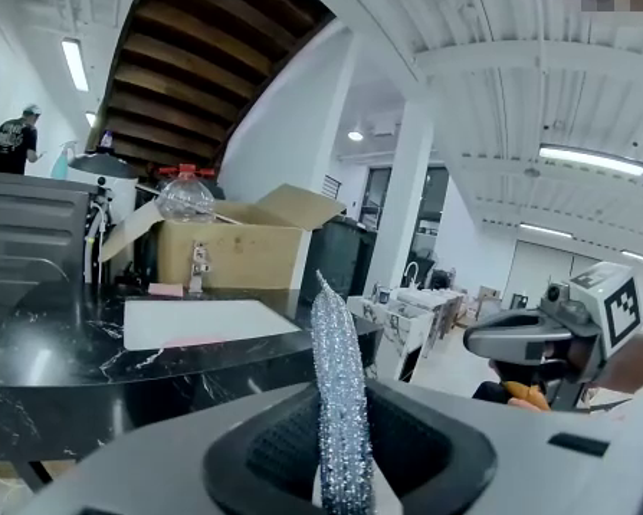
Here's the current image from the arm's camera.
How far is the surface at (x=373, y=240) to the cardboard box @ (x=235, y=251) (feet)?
4.6 feet

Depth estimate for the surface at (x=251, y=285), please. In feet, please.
2.9 feet

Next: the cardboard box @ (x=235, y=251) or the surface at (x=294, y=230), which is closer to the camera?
the cardboard box @ (x=235, y=251)

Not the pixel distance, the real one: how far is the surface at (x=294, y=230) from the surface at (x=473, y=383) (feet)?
8.5 feet

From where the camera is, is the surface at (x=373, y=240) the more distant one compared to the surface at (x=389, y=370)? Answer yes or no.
yes

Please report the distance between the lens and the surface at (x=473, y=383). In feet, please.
6.2 feet

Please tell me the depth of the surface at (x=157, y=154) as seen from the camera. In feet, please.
6.5 feet

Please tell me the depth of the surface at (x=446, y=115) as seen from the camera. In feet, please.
6.7 feet

